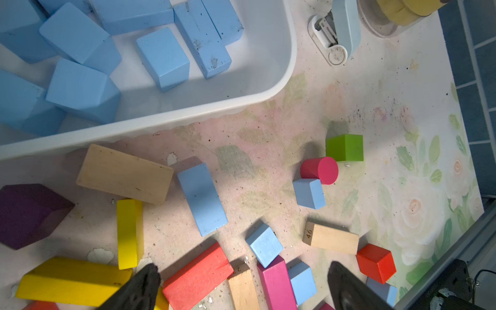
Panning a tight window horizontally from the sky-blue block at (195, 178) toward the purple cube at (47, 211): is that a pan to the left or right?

Left.

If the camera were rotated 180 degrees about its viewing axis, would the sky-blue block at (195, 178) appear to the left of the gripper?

No.

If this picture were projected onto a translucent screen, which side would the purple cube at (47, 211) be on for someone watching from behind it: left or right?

Right.

